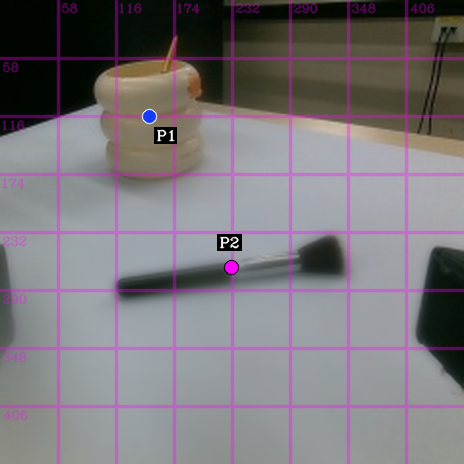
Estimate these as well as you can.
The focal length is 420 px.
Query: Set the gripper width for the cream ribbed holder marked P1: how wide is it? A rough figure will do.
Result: About 9 cm
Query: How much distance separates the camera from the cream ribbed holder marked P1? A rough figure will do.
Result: About 38 cm
